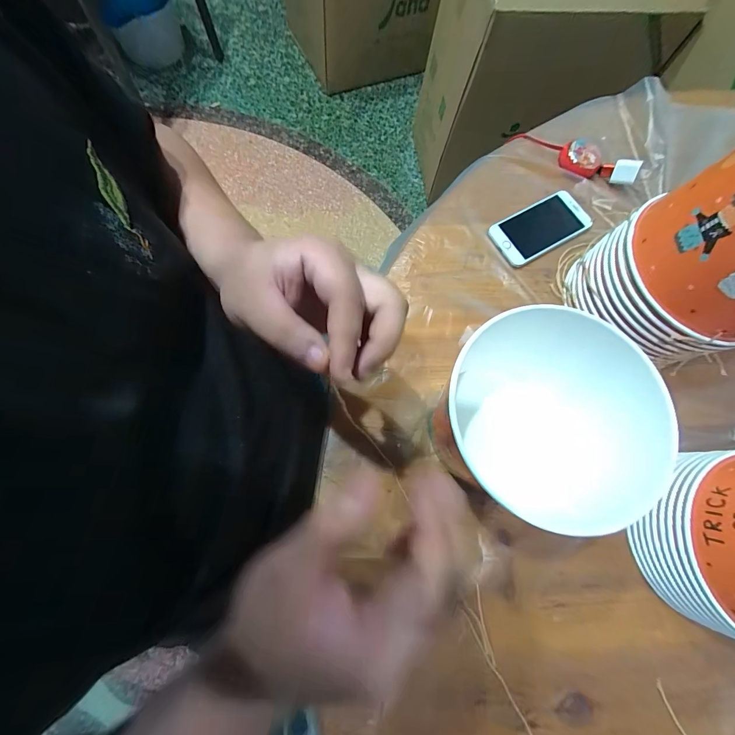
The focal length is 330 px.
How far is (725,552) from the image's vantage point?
0.854ft

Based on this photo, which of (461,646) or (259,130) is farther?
(259,130)

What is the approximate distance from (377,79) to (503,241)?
1722mm

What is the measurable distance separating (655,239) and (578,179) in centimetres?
21.7

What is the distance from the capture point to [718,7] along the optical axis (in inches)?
32.99

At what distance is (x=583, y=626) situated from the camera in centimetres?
31.7

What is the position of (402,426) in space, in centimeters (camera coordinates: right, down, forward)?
(3.9, 6.5, 36.4)

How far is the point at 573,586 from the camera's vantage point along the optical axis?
327 mm

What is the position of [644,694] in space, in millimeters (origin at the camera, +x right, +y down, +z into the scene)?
(253, 298, 303)

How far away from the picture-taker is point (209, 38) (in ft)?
4.81

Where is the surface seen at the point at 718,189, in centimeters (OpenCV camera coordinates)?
(26.9, -13.6, 25.3)

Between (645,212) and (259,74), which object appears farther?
(259,74)

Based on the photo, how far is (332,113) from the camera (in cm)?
147.5

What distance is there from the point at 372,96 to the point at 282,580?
191.3 centimetres

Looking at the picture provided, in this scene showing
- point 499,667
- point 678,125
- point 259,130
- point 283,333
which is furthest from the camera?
point 259,130

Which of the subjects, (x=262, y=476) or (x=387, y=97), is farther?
(x=387, y=97)

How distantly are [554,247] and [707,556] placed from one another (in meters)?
0.35

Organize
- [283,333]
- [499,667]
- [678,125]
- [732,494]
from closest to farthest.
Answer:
1. [283,333]
2. [732,494]
3. [499,667]
4. [678,125]

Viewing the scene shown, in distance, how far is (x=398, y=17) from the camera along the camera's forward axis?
1.36 m

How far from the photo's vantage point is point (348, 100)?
151.0 centimetres

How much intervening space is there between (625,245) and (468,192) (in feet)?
0.69

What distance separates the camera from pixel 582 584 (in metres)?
0.33

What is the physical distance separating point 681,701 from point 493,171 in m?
0.61
